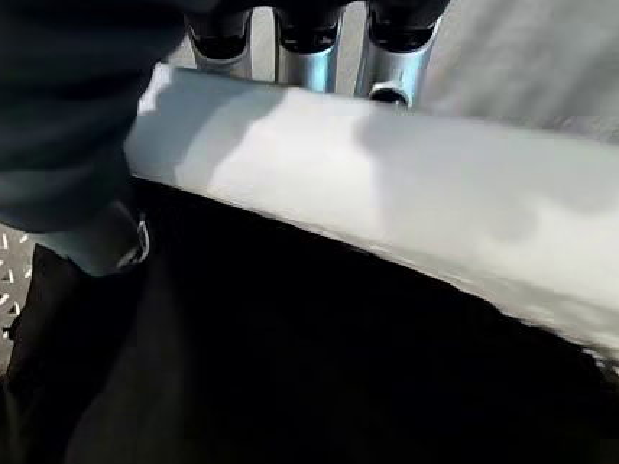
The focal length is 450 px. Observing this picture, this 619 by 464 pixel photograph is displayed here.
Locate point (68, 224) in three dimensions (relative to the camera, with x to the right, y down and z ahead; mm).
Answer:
(-41, -1, 74)

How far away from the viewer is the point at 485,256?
86 mm

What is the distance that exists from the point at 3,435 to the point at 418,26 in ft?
0.601

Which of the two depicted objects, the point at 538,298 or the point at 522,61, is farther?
the point at 522,61

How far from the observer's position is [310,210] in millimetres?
93

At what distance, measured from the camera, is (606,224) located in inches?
3.12

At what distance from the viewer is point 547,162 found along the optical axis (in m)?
0.081

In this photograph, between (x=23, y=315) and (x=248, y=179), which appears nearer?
(x=248, y=179)

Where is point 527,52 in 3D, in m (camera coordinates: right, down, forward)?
(0.275, -0.229, 0.638)

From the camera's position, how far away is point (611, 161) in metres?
0.079

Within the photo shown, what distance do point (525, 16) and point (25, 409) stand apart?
0.709 m

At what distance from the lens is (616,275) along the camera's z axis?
0.080 metres

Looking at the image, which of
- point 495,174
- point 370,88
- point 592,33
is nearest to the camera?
point 495,174

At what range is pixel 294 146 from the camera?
91mm

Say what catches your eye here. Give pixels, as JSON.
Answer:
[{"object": "black garment", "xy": [320, 421]}]

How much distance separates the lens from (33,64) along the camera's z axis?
4.7 centimetres

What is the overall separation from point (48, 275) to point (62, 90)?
0.080 meters
